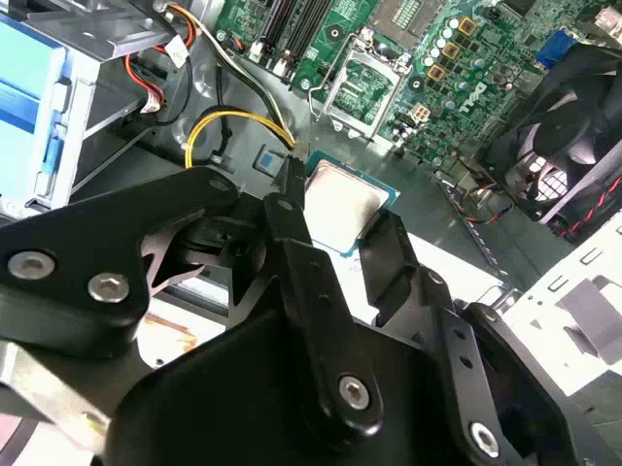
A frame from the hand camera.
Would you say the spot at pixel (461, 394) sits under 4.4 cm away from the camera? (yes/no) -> no
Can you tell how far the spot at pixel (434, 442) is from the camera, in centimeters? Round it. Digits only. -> 7
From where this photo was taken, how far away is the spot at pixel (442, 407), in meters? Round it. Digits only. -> 0.08
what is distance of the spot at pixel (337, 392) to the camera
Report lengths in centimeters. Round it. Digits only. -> 6
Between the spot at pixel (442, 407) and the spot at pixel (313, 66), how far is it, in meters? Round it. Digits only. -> 0.28
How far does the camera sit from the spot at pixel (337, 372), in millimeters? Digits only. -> 66
